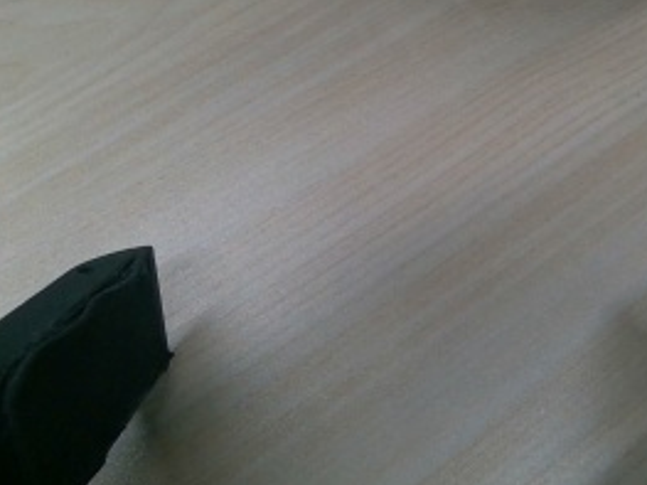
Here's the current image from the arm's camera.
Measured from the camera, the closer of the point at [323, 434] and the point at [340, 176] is the point at [323, 434].
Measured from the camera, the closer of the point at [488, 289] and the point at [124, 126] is the point at [488, 289].
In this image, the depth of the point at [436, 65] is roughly 13 cm.
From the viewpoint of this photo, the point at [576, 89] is 12 cm away.
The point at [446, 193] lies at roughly 11 cm from the camera.
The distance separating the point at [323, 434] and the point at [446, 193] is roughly 6 cm.
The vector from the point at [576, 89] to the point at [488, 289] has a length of 6 cm.
